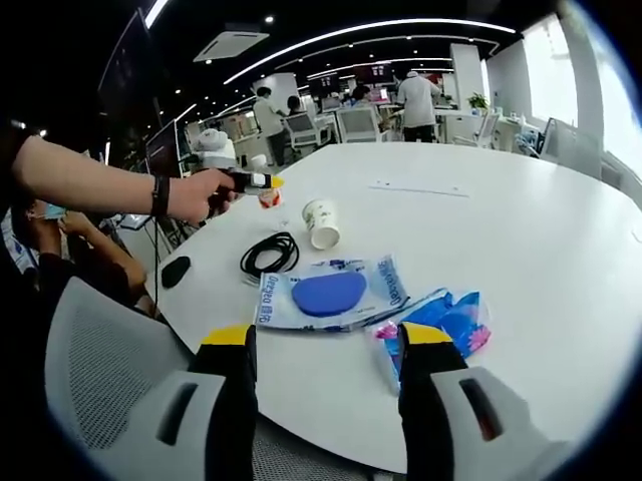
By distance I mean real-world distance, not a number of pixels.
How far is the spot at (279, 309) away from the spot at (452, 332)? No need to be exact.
approximately 9 inches
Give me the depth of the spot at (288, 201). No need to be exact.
approximately 24 inches
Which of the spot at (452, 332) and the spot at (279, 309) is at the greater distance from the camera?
the spot at (279, 309)
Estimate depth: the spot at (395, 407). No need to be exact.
approximately 6 inches
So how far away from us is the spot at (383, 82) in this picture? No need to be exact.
approximately 95 inches
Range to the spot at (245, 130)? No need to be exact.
approximately 184 inches
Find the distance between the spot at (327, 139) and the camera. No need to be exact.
approximately 117 inches
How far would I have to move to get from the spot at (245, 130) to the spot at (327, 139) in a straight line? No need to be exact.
approximately 117 inches
